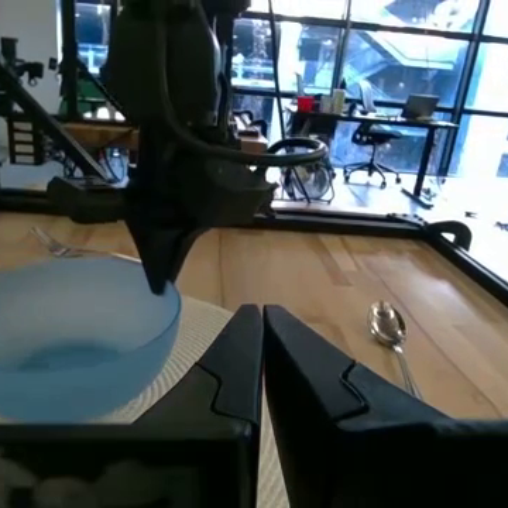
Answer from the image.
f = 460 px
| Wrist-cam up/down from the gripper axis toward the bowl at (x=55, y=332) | Down |
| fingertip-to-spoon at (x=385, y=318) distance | 0.394 m |
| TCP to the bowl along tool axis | 0.249 m |
